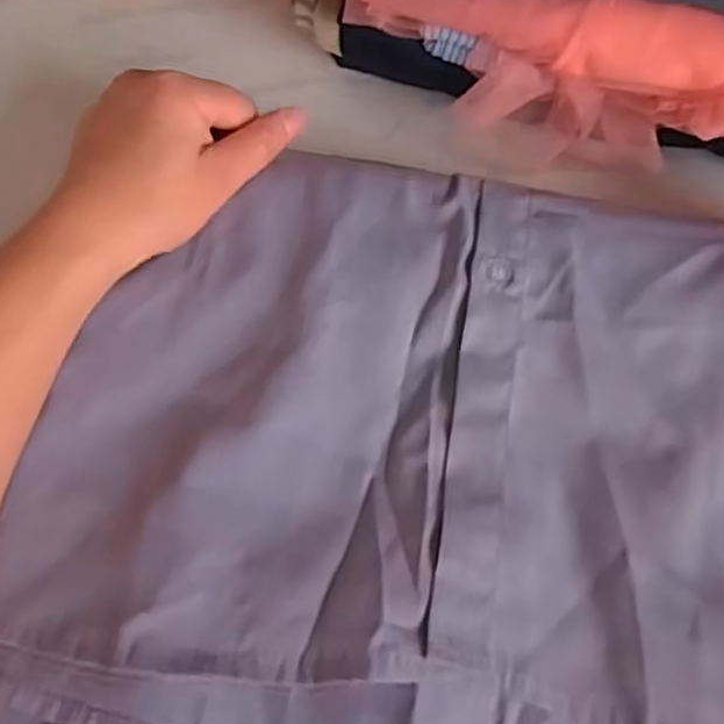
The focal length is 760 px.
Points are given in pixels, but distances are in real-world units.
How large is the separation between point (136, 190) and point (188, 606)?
0.155 m

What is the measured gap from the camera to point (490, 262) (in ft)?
1.065

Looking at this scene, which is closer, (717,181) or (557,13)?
(557,13)

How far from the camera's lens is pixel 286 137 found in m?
0.333

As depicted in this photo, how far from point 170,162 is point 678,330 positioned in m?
0.219

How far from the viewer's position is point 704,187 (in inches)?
15.12

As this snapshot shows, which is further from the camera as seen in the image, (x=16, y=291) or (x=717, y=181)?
(x=717, y=181)

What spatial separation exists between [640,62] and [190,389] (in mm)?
234

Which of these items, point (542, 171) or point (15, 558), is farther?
point (542, 171)

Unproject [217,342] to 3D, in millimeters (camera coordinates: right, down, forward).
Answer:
(-61, -12, 319)

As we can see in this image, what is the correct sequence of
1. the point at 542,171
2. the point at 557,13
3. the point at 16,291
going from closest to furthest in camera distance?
the point at 16,291 < the point at 557,13 < the point at 542,171

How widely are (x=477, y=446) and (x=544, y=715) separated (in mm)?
89

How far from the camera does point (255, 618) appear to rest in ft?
0.940

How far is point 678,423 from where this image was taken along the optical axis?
316 millimetres

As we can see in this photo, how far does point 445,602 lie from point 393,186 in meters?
0.167

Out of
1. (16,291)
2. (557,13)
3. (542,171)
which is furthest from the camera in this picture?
(542,171)

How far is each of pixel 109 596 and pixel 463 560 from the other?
0.127m

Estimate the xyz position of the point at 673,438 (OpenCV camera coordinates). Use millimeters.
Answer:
(119, 24, 315)

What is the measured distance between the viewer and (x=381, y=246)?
32.6cm

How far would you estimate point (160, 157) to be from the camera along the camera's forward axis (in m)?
0.297

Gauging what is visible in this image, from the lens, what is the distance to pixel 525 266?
0.326 m

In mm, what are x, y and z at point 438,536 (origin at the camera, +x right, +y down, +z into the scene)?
(27, 58, 299)

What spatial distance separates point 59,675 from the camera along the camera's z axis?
277 millimetres
